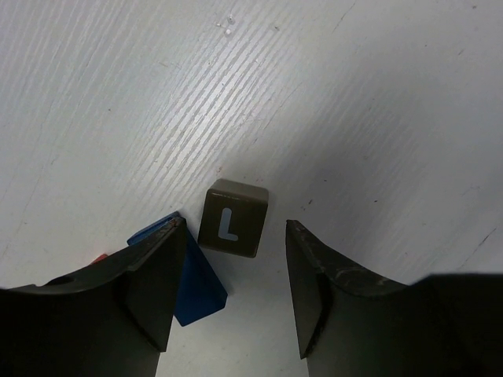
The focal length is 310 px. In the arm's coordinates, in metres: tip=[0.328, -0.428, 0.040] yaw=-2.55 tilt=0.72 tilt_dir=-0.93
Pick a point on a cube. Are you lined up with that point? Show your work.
Cube: at (234, 211)
Where the gripper would land, going straight down: (234, 226)
Gap right in the picture ≈ 0.001 m
Gap up in the picture ≈ 0.008 m
Picture right, in the arm's axes = (cos(yaw), sin(yaw)) = (cos(-2.55), sin(-2.55)) = (-0.830, -0.558)
Picture up, in the arm's axes = (-sin(yaw), cos(yaw)) = (0.558, -0.830)
Move = gap right * picture right + gap up * picture up = 0.001 * (-0.830, -0.558) + 0.008 * (0.558, -0.830) = (0.004, -0.007) m
New position = tip + move = (0.328, -0.428) + (0.004, -0.007) = (0.332, -0.435) m
Distance to move = sqrt(0.004^2 + (-0.007)^2) = 0.008 m
Lined up (within 0.02 m)? 0.008 < 0.02, so yes
